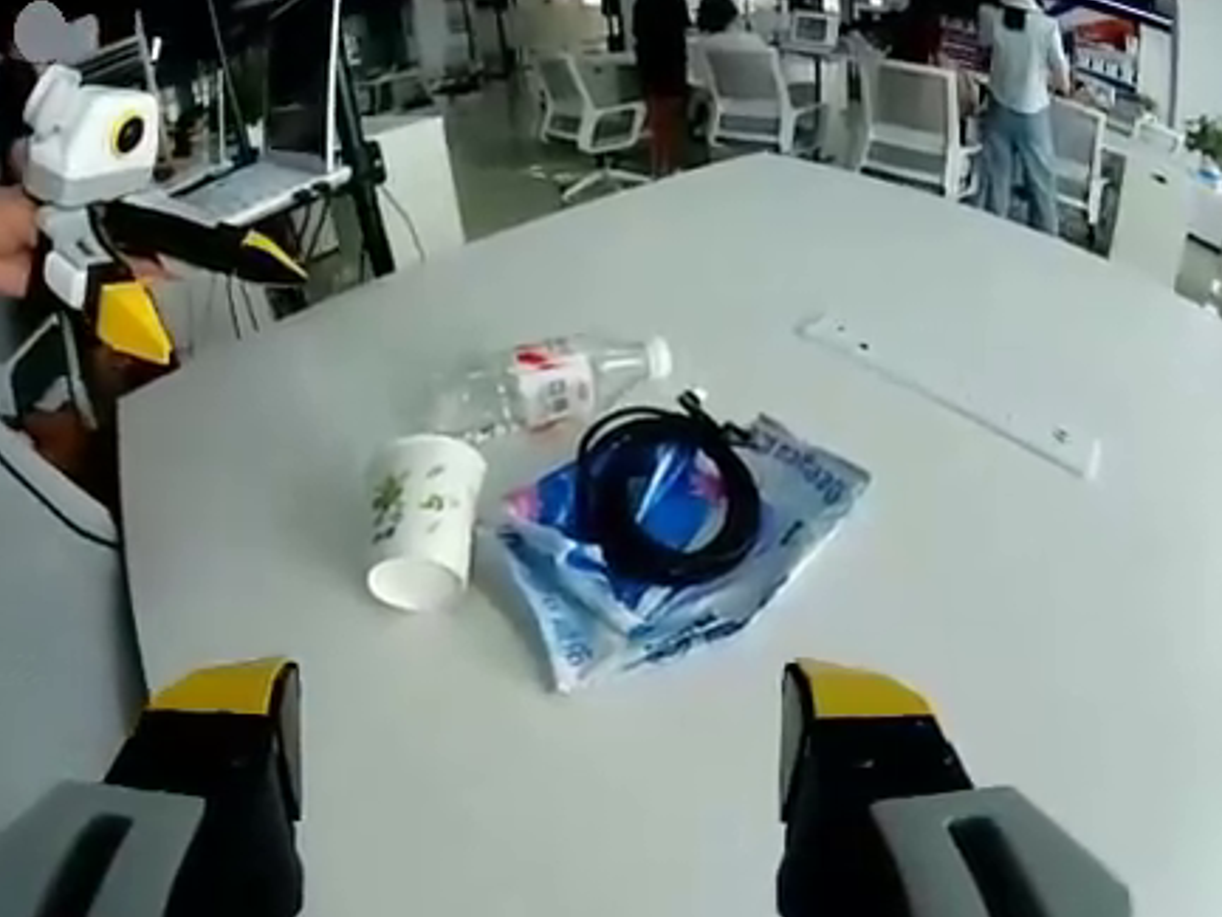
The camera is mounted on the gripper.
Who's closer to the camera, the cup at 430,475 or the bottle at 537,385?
The cup
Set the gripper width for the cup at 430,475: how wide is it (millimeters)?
54 mm
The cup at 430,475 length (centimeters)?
10.0 cm
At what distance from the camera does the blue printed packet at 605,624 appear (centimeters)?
27.5 cm
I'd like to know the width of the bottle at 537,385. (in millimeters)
55 mm
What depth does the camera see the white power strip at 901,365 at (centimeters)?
43.9 cm
